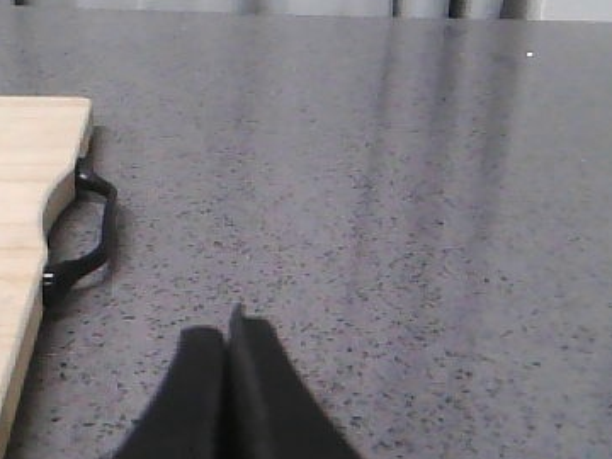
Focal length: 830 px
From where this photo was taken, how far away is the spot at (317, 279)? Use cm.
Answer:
roughly 32.9 cm
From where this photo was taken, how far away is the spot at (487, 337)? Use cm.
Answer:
roughly 30.4 cm
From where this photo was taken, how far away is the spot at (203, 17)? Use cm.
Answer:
roughly 72.1 cm
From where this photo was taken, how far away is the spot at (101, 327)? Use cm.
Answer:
roughly 29.0 cm
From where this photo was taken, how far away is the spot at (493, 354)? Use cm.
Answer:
roughly 29.5 cm
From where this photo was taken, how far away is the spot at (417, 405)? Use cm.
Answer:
roughly 26.7 cm
